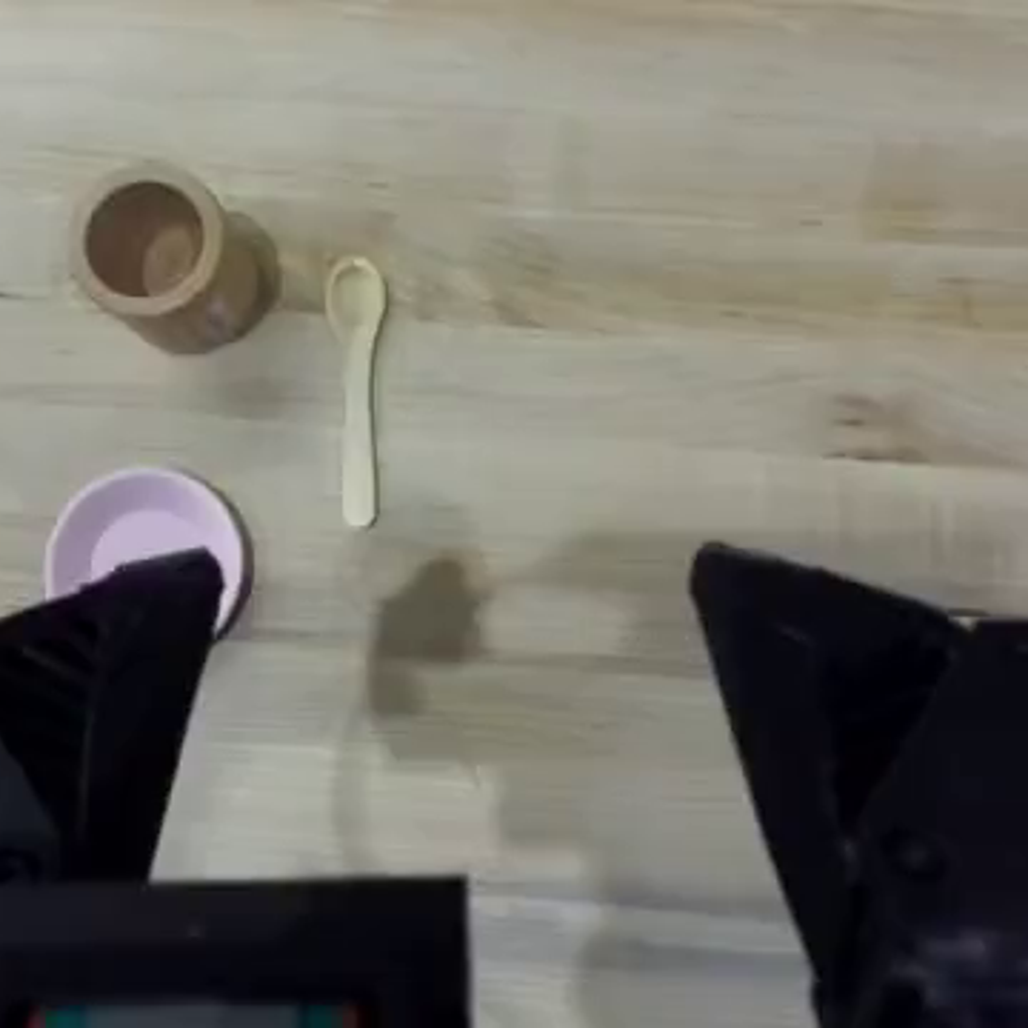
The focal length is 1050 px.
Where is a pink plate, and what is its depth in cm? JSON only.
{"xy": [144, 512], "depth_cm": 42.0}
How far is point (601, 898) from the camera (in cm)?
40.2
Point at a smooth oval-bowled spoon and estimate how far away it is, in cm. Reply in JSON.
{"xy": [355, 281], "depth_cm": 43.0}
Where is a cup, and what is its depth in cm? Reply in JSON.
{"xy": [164, 258], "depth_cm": 42.5}
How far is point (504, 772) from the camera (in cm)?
40.9
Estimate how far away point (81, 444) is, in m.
0.431
